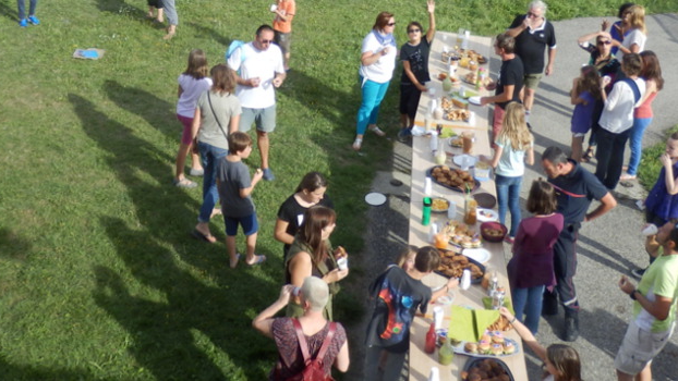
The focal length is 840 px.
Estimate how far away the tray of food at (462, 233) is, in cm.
785.9
